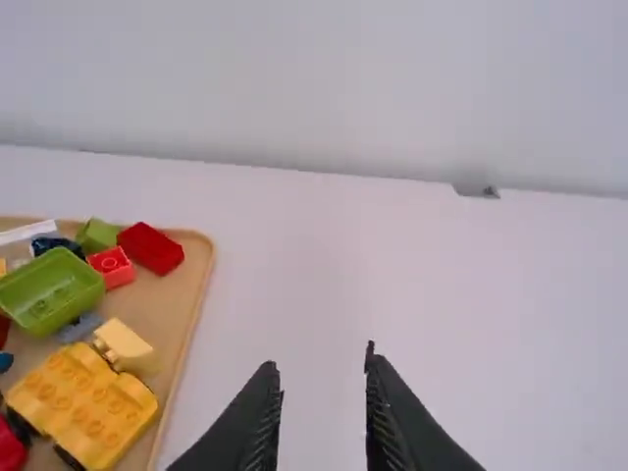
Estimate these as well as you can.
What does the small yellow block @ column 130, row 349 measure lengthwise? Measure in inches.
=> It's 2.2 in long.
Now determine: the small yellow block @ column 130, row 349 or the red block @ column 150, row 248, which is farther from the camera?
=> The red block.
distance camera the hollow green block @ column 49, row 295
Measure in inches.
=> The camera is 12.1 in from the hollow green block @ column 49, row 295.
